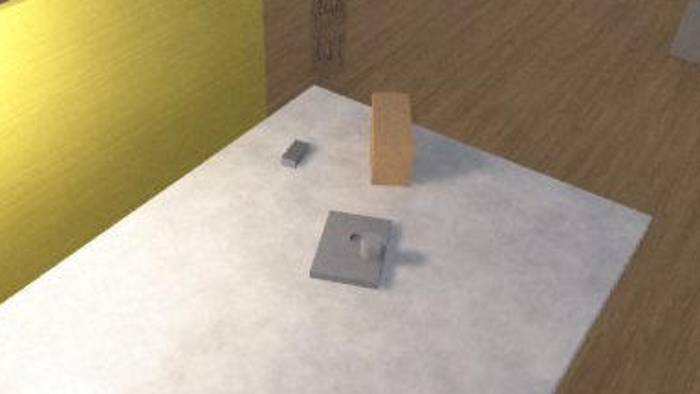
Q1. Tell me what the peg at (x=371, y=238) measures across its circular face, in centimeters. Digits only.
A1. 3.1

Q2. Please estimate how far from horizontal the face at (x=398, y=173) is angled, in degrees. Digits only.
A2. 90

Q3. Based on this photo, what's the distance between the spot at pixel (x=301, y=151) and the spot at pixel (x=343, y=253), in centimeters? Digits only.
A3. 28.0

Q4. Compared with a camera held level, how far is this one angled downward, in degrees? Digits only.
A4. 40

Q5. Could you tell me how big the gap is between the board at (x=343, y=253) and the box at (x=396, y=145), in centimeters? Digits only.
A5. 10.1

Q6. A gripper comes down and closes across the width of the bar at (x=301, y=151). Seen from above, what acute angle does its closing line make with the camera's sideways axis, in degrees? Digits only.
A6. 20

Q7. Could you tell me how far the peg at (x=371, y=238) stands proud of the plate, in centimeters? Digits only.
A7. 3.4

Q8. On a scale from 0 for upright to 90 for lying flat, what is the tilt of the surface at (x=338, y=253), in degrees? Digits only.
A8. 90

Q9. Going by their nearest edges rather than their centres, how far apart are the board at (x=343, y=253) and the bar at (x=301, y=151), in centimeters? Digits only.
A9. 14.7

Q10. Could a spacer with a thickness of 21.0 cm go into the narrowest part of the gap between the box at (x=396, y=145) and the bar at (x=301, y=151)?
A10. No.

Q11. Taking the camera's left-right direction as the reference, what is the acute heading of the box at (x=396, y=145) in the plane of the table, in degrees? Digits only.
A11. 89

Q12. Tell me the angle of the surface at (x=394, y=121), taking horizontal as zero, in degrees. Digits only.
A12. 0

